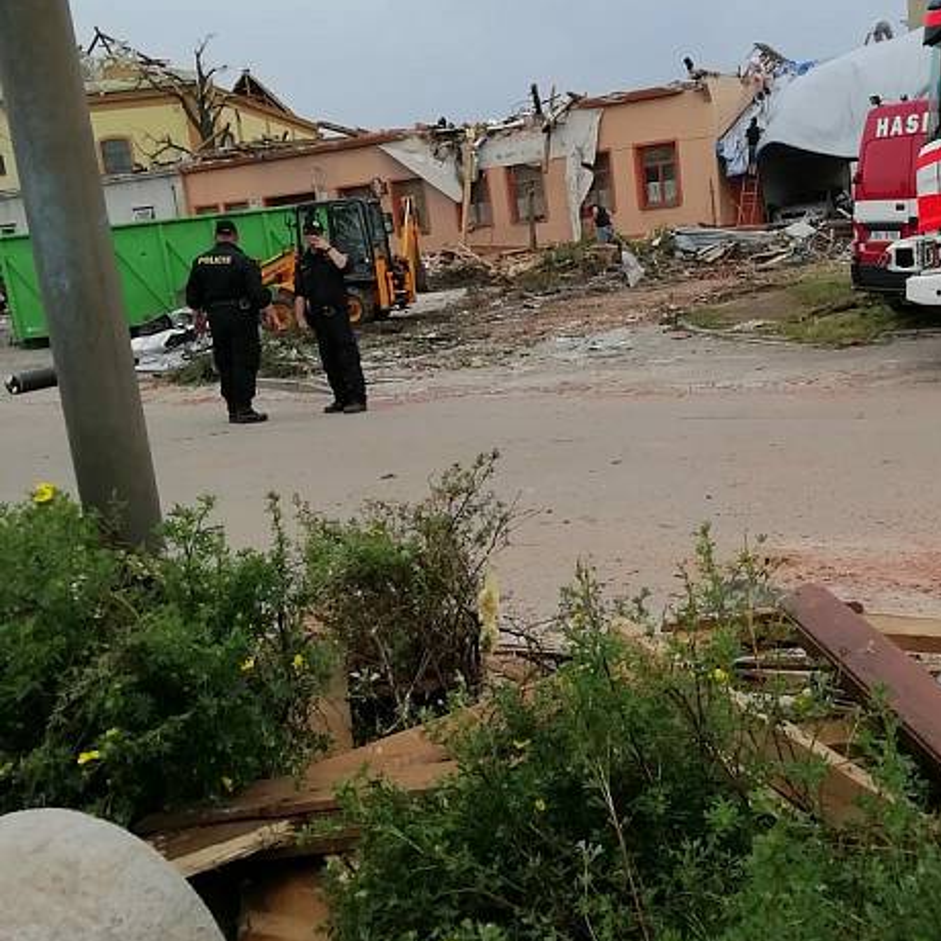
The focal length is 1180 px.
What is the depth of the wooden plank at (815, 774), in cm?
256.8
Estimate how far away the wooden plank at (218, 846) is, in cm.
264.5
